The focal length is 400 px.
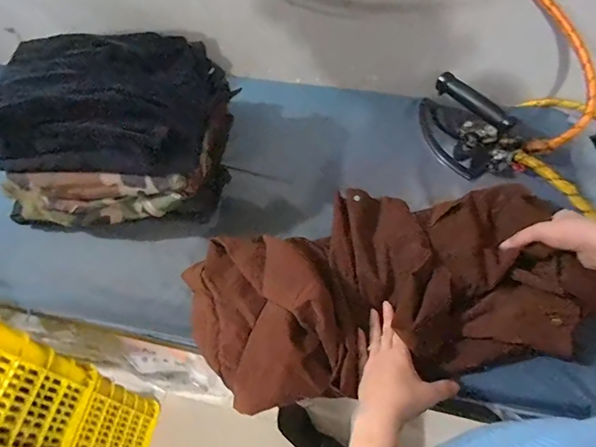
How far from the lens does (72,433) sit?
0.845 m

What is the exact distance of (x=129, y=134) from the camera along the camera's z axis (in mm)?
566

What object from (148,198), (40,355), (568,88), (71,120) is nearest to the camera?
(71,120)

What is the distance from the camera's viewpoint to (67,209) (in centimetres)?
62.8

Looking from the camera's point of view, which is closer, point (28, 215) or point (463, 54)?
point (28, 215)

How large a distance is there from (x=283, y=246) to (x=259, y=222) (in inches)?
6.32

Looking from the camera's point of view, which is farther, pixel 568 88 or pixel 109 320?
pixel 568 88

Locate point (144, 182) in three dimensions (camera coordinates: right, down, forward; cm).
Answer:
(-23.8, -6.3, 60.1)

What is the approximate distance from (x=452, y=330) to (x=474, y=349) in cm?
3.5

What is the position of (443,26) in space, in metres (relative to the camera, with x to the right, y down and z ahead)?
(0.266, -0.363, 0.752)

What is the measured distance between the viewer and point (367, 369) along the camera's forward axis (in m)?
0.526

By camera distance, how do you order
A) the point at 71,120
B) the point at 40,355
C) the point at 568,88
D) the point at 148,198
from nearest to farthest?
1. the point at 71,120
2. the point at 148,198
3. the point at 40,355
4. the point at 568,88

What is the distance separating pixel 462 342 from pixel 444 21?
56.6 cm

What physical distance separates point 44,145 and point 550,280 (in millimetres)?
731

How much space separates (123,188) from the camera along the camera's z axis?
603 millimetres

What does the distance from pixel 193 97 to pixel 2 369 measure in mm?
553

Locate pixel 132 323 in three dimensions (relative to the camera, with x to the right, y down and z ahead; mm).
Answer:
(-273, 164, 638)

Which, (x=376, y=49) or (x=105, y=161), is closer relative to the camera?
(x=105, y=161)

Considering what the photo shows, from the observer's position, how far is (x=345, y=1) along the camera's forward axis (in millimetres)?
737

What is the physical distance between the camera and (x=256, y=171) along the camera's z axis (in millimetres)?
768

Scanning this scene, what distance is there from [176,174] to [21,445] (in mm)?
590

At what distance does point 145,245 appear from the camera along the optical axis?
0.664 metres

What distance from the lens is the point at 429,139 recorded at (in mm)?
809
